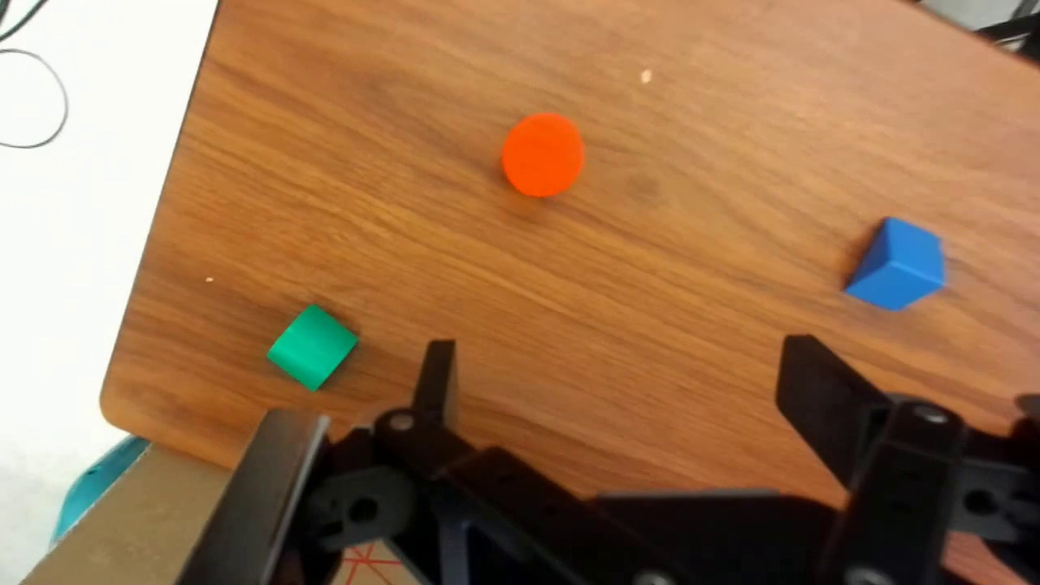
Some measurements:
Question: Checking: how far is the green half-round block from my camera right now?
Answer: 29.0cm.

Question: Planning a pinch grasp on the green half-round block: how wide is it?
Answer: 3.0cm.

